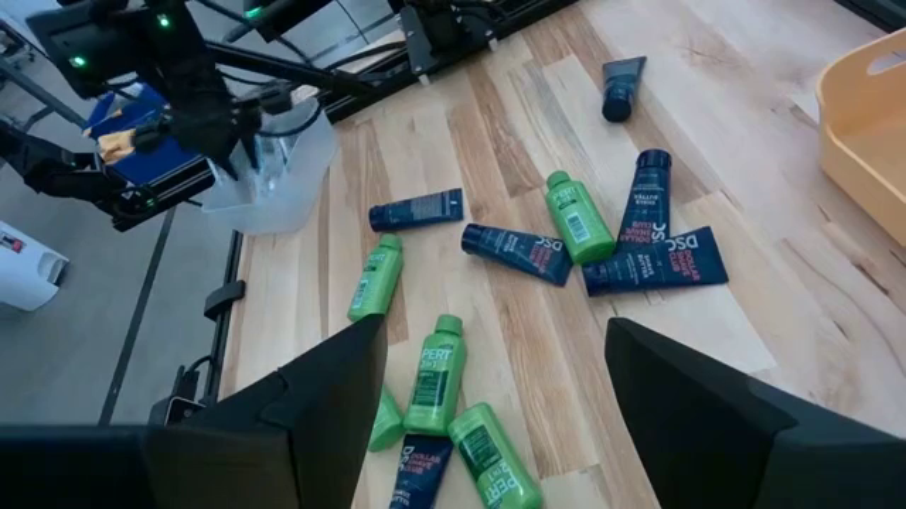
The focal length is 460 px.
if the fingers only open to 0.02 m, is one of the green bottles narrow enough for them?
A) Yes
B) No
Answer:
B
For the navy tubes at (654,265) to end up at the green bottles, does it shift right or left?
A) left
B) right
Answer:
A
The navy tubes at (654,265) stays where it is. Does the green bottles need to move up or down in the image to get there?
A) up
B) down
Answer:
A
